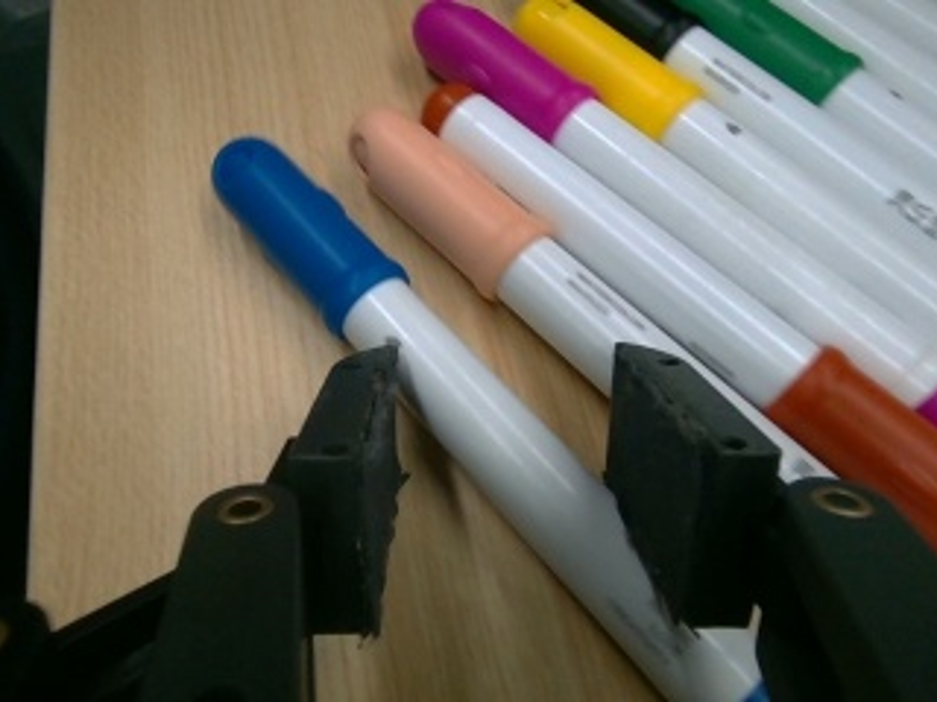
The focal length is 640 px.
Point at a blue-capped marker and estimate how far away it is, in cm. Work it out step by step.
Pixel: (420, 352)
Edges: (452, 453), (513, 395)
Size in the image = √((513 - 452)² + (453 - 395)²) = 84 px
Real size ≈ 1.4 cm
Distance = focal length × real size / size in the image = 640 × 1.4 / 84 = 10.7 cm
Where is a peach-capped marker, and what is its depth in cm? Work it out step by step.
Pixel: (446, 200)
Edges: (552, 344), (604, 285)
Size in the image = √((604 - 552)² + (344 - 285)²) = 79 px
Real size ≈ 1.4 cm
Distance = focal length × real size / size in the image = 640 × 1.4 / 79 = 11.3 cm
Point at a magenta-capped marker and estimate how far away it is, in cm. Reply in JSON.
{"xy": [493, 59], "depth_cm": 13.9}
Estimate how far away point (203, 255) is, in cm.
13.4
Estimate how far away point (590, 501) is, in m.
0.09
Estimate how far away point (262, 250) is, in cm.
13.5
